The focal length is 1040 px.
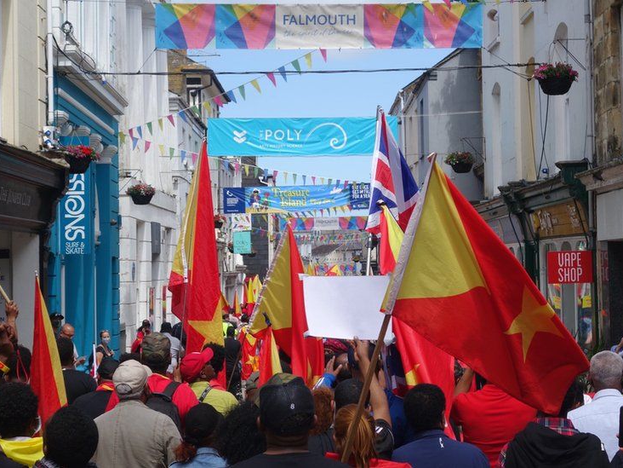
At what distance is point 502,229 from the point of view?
2546 cm

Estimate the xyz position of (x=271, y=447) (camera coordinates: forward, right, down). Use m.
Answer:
(3.91, -0.15, 0.80)

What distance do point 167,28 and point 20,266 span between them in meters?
4.65

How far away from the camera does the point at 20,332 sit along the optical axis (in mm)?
17034

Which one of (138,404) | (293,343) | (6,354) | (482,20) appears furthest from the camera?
(482,20)

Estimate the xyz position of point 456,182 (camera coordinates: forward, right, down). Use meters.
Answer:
(30.70, 4.31, -1.52)

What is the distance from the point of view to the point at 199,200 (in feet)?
34.6

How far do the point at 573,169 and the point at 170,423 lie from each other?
13470 mm

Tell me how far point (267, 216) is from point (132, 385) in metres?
61.8

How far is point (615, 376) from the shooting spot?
20.6ft

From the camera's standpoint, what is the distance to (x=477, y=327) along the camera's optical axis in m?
5.26

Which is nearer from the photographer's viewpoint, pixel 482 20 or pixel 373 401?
pixel 373 401

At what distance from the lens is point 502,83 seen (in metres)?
24.4

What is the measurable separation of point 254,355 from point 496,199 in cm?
1236

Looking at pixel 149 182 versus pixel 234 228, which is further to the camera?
pixel 234 228

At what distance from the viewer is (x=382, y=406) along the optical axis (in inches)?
230

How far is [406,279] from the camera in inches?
201

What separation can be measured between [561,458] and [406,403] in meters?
0.86

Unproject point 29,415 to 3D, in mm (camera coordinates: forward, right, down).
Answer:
(5094, -1380, 887)

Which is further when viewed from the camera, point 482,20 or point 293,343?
point 482,20

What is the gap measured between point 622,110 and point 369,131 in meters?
6.59

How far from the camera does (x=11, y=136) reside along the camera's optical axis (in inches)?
606

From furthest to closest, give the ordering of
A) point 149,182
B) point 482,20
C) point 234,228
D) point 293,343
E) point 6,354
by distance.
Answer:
point 234,228, point 149,182, point 482,20, point 293,343, point 6,354
